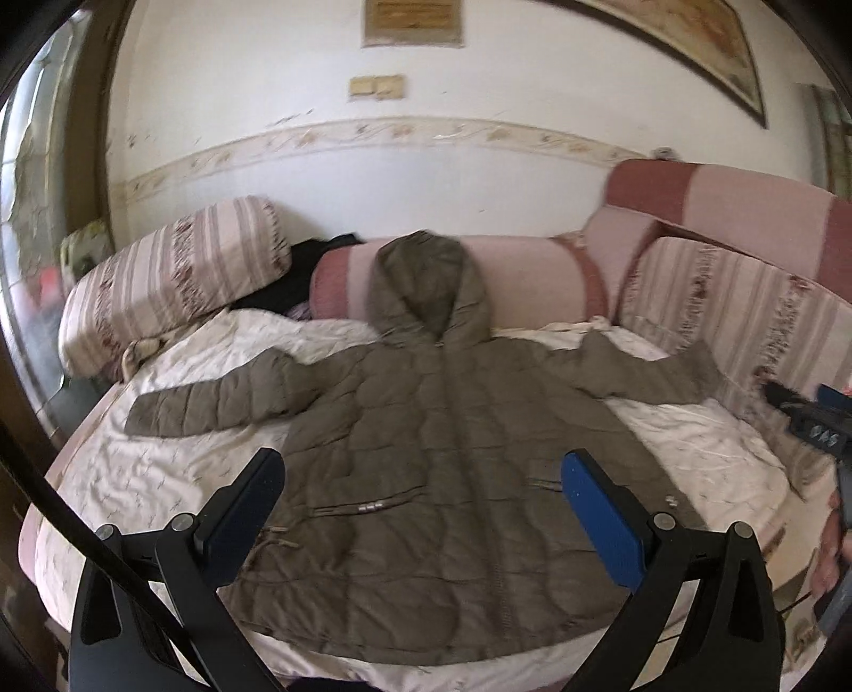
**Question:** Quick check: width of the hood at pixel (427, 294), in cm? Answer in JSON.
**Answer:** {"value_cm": 26.3}

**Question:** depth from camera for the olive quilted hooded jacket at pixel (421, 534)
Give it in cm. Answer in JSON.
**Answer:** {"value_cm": 32.8}

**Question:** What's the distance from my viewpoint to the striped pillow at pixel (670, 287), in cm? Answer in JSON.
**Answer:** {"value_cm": 67.0}

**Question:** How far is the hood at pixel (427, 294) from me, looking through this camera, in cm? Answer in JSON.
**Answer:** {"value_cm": 76.1}

